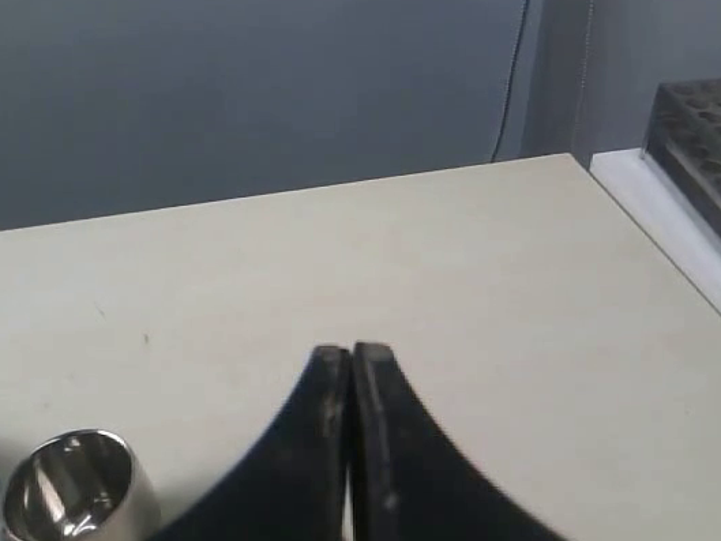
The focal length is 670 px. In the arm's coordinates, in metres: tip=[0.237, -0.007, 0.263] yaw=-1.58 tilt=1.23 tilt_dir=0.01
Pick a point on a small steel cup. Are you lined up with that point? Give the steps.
Small steel cup: pixel (72, 496)
Spot straight below the gripper: below the image
Offset right in the image ≈ -0.168 m
Offset up in the image ≈ 0.120 m
Image right, in the arm's axes = (cos(yaw), sin(yaw)) = (cos(-1.58), sin(-1.58)) = (-0.009, -1.000)
Image up, in the arm's axes = (-sin(yaw), cos(yaw)) = (1.000, -0.009)
Move = offset right × image right + offset up × image up = -0.168 × (-0.009, -1.000) + 0.120 × (1.000, -0.009) = (0.122, 0.167) m
Goal = tip + move = (0.237, -0.007) + (0.122, 0.167) = (0.359, 0.160) m
Distance to move = √(0.122² + 0.167²) = 0.207 m
Lined up (within 0.02 m)? 0.207 ≥ 0.02, so no
